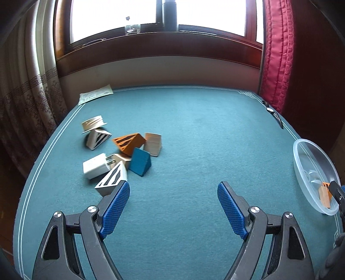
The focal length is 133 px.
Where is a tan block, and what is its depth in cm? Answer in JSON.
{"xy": [153, 144], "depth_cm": 23.4}
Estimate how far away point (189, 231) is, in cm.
14.3
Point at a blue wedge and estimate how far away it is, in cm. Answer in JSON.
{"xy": [140, 161], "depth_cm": 20.4}
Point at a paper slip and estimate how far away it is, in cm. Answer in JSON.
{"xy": [95, 94], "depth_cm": 43.6}
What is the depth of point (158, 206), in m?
0.168
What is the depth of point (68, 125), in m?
0.304
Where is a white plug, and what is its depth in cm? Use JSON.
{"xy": [95, 166], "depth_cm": 18.4}
